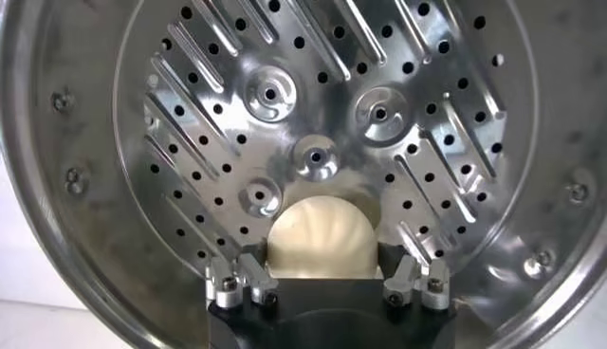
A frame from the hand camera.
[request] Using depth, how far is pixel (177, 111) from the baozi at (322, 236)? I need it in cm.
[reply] 13.2
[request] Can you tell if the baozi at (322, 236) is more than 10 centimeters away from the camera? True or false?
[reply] True
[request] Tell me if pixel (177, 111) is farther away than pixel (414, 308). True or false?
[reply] True
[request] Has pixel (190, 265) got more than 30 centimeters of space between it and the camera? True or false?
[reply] False
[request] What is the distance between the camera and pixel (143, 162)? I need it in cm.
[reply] 22.2
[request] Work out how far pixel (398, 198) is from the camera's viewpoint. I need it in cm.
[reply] 21.9
